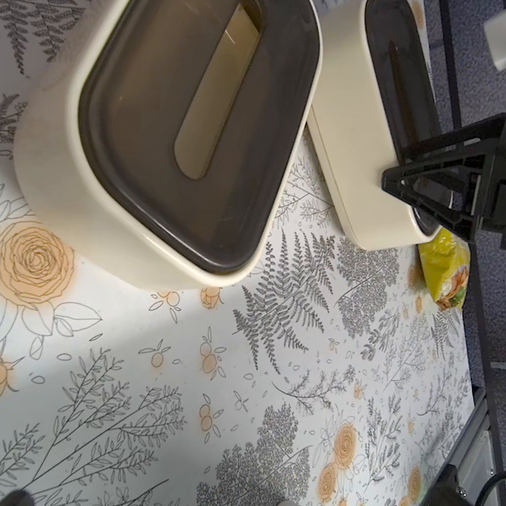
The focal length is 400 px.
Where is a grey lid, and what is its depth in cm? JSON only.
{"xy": [221, 11], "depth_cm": 20.4}
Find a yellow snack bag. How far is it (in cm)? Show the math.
Pixel: (443, 254)
Endpoints: (423, 273), (469, 264)
Span in pixels = √((469 - 423)² + (273 - 264)²) = 47 px
Physical span ≈ 6.3 cm
Depth = focal length × physical span / span in pixels = 400 × 6.3 / 47 = 53.6 cm
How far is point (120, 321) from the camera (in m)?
0.228
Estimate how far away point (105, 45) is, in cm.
15.3
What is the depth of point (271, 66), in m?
0.231
